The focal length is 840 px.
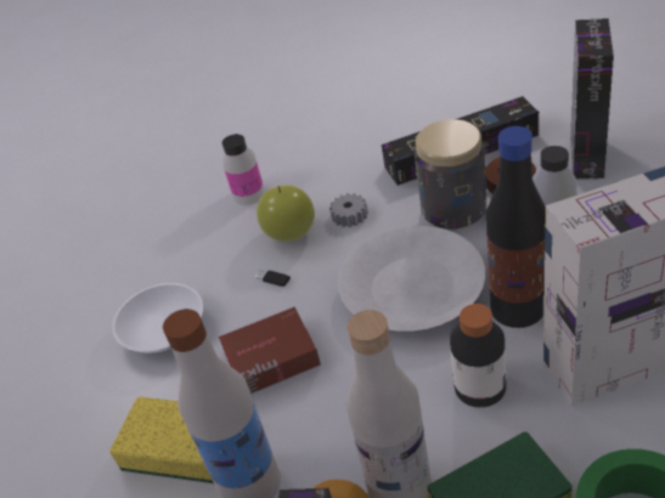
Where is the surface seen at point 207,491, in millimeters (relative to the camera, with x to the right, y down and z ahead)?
(-120, 232, 812)

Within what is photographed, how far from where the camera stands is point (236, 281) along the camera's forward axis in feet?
3.345

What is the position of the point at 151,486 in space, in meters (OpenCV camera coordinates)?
(-0.176, 0.231, 0.826)

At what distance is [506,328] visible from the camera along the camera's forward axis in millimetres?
897

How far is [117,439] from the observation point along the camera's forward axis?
2.730 feet

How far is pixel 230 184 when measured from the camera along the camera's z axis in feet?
3.636

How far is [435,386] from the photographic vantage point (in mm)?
856

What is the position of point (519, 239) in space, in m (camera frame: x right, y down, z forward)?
(0.181, -0.009, 0.807)

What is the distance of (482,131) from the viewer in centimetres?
109.4

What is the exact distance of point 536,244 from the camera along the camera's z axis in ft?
2.680

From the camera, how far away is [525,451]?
754mm

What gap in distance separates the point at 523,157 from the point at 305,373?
0.326m

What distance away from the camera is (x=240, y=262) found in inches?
41.03
